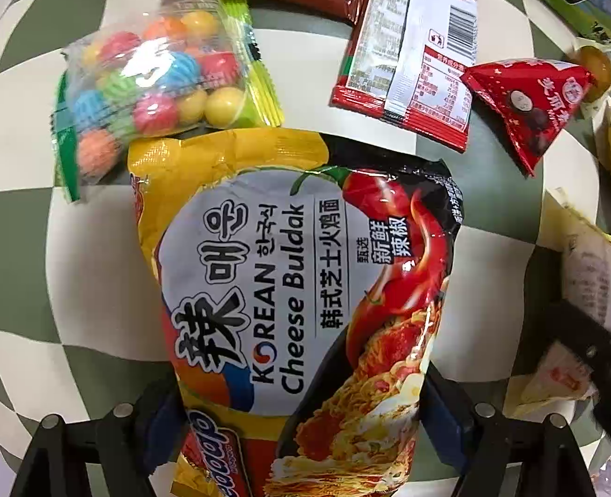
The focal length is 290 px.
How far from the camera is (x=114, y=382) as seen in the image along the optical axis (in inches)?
4.83

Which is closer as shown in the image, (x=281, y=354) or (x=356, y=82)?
(x=281, y=354)

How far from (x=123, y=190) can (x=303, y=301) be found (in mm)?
111

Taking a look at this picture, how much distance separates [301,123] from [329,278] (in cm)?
8.4

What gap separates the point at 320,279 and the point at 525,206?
148mm

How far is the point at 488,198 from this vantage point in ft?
0.432

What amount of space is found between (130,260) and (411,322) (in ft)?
0.418

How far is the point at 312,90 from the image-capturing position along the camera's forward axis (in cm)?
12.3

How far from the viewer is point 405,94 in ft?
0.408

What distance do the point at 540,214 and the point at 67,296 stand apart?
29.0 centimetres

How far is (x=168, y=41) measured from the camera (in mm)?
97

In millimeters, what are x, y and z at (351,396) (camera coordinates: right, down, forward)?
(14, 42, 73)

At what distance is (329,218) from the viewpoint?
0.078 m

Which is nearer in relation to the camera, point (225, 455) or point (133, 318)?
point (225, 455)

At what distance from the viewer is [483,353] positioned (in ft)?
0.444

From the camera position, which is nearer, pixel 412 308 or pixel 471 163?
pixel 412 308

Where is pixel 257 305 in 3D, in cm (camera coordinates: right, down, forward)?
(-1.3, 1.5, 7.2)

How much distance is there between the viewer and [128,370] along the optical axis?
12.3 cm

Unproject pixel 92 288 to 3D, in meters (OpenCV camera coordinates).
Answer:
(-0.114, 0.019, 0.120)

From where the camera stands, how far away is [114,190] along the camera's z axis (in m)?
0.119

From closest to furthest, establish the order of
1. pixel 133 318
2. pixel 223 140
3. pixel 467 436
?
pixel 467 436 → pixel 223 140 → pixel 133 318

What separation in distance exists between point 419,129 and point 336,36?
0.218 ft

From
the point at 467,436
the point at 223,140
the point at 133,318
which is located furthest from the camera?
the point at 133,318
